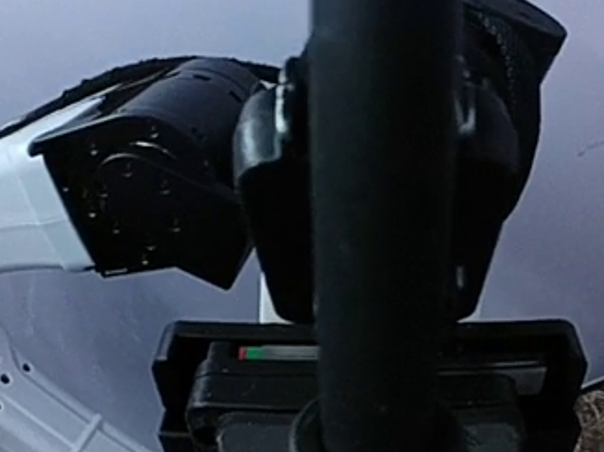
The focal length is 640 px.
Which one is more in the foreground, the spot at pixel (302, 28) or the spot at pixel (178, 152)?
The spot at pixel (178, 152).
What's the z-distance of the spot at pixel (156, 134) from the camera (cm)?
19.6 cm.
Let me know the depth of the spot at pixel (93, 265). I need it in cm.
22.7 cm.
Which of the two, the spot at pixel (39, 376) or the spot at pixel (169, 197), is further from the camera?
The spot at pixel (39, 376).
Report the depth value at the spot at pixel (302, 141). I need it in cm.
7.6 cm.
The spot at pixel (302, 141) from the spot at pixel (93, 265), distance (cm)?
17.1 cm.
